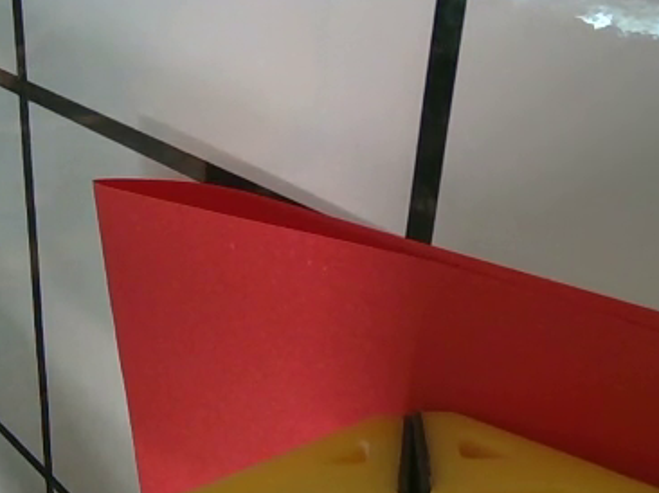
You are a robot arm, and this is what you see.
Query: I need the approach-axis distance from the fingertips to the red paper at (279,324). Report lengths in metres.
Result: 0.013
Query: Tell me if the tool tip is pointed at the red paper at (279,324) with no more than 0.009 meters of miss.
Result: No.
